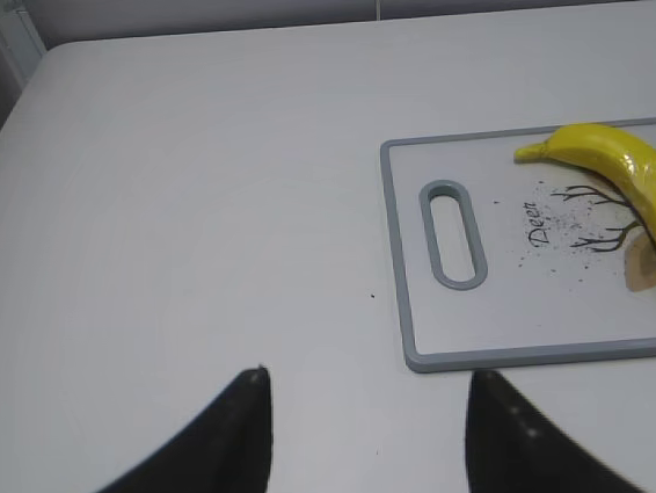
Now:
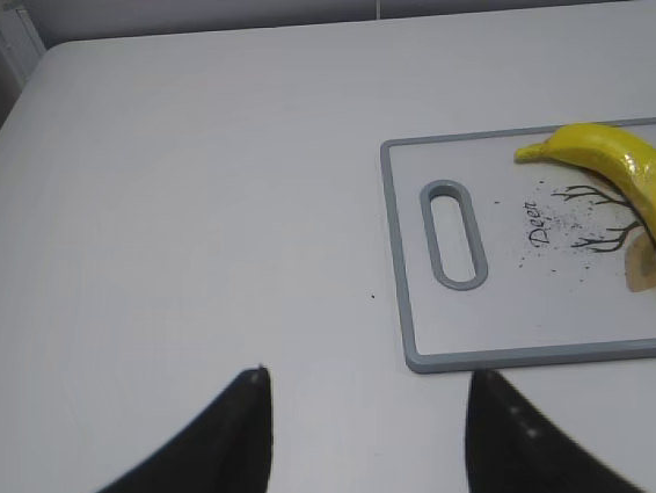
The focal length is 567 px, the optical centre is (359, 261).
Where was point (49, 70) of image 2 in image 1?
[50, 71]
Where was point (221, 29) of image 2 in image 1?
[222, 30]
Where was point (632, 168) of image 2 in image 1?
[631, 168]
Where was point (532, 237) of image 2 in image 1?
[532, 236]
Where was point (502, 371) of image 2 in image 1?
[502, 371]
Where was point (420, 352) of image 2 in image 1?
[419, 351]
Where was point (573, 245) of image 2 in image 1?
[572, 245]
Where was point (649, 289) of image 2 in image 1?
[648, 289]
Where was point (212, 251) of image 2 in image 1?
[212, 251]
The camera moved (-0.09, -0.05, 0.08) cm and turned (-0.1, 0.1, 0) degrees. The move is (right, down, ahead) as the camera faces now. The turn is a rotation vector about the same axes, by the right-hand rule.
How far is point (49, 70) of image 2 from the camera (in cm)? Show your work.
In image 1: (50, 71)
Lens distortion: small
Corrected for the turn = (50, 71) rotated by (0.1, -0.1, 0) degrees = (49, 70)
Disparity in x = 49 - 49 = 0 px, too small to triangulate
Depth by eye ~ 62.5 cm
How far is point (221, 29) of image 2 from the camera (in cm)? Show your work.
In image 1: (222, 30)
Lens distortion: small
Corrected for the turn = (222, 30) rotated by (0.1, -0.1, 0) degrees = (221, 29)
Disparity in x = 221 - 221 = 0 px, too small to triangulate
Depth by eye ~ 67.2 cm
